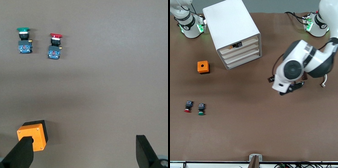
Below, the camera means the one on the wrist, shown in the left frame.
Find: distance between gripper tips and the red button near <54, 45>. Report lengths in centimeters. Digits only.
43.6
